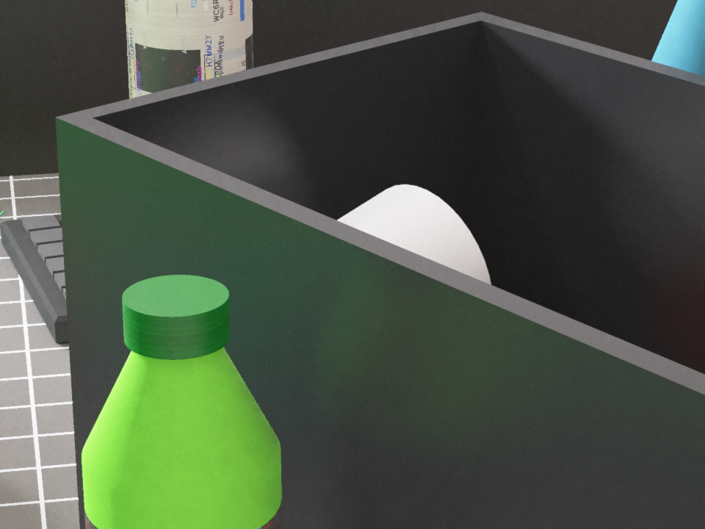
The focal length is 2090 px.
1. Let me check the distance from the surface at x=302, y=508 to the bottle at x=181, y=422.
The distance is about 84 mm.
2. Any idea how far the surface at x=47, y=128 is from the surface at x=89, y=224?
approx 569 mm
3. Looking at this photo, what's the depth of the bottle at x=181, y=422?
Approximately 580 mm.
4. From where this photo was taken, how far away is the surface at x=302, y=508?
650 mm, roughly.
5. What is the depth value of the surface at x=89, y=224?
It's about 704 mm away.
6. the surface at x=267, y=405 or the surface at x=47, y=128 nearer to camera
The nearer one is the surface at x=267, y=405.
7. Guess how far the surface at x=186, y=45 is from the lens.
Estimated at 1069 mm.
